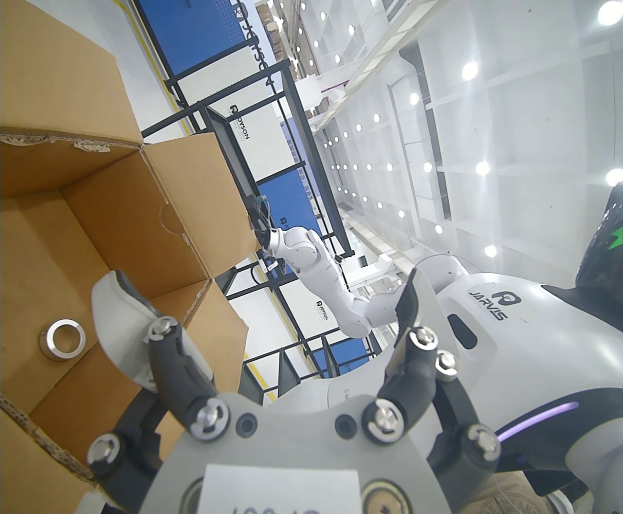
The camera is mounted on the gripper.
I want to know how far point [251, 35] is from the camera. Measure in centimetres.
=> 240.9cm
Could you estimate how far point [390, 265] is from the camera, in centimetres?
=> 591.4cm
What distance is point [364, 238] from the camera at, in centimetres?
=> 648.1cm
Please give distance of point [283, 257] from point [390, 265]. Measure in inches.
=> 228.9in
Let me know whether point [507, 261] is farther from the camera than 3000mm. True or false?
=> true
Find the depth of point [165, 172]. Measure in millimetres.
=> 353mm
